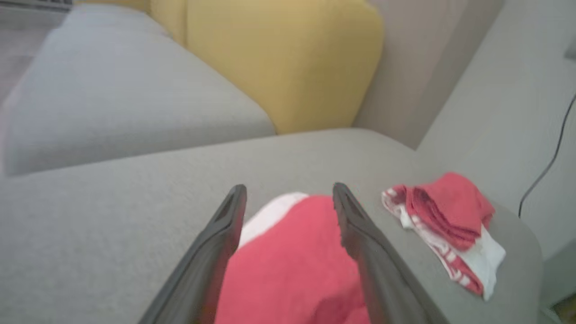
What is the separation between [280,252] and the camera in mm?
159

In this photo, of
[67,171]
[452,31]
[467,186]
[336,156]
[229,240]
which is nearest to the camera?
[229,240]

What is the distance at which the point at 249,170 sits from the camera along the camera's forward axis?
326mm

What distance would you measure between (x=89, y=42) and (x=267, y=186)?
93.2 centimetres

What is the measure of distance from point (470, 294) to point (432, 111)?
62.3cm

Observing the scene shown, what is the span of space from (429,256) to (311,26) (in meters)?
0.52

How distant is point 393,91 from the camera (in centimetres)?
64.9

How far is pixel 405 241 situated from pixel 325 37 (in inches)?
18.28

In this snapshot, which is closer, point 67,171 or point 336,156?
point 67,171

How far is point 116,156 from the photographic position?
15.58 inches

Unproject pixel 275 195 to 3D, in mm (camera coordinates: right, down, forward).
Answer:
(-14, 53, 291)

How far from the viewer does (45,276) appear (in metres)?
0.16

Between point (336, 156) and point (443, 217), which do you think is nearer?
point (443, 217)

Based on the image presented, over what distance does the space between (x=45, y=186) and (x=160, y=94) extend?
1.119 feet

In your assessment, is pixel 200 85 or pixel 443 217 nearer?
pixel 443 217

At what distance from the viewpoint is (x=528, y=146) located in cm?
60.8

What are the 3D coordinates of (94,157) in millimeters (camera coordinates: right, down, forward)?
(-338, 2, 376)

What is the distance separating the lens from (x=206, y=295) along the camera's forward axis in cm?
5.8

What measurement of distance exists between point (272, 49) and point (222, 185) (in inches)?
18.74

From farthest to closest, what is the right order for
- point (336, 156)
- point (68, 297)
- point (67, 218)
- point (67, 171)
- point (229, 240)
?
point (336, 156)
point (67, 171)
point (67, 218)
point (68, 297)
point (229, 240)

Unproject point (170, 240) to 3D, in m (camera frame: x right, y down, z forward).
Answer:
(-0.110, 0.081, 0.207)

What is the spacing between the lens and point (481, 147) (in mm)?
686

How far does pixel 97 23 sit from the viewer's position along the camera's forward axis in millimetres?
1047
